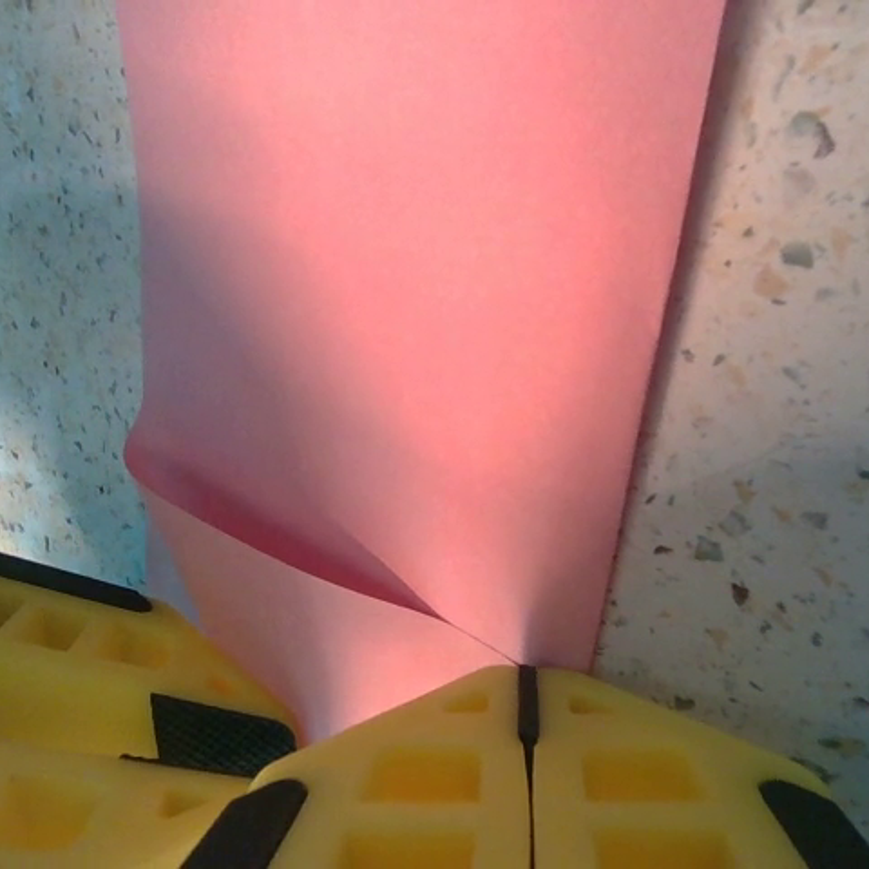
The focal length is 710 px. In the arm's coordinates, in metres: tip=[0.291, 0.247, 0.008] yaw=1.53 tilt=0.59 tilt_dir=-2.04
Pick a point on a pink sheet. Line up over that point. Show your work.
Pink sheet: at (411, 207)
Where the gripper would land: (537, 698)
Gap right in the image ≈ -0.016 m
Gap up in the image ≈ 0.063 m
Image right, in the arm's axes = (cos(yaw), sin(yaw)) = (cos(1.53), sin(1.53)) = (0.041, 0.999)
Image up, in the arm's axes = (-sin(yaw), cos(yaw)) = (-0.999, 0.041)
Move = gap right × image right + gap up × image up = -0.016 × (0.041, 0.999) + 0.063 × (-0.999, 0.041) = (-0.064, -0.013) m
Target = tip + move = (0.291, 0.247) + (-0.064, -0.013) = (0.227, 0.234) m
Length of the move = √((-0.064)² + (-0.013)²) = 0.065 m
Already lined up (within 0.02 m)? 0.065 ≥ 0.02, so no
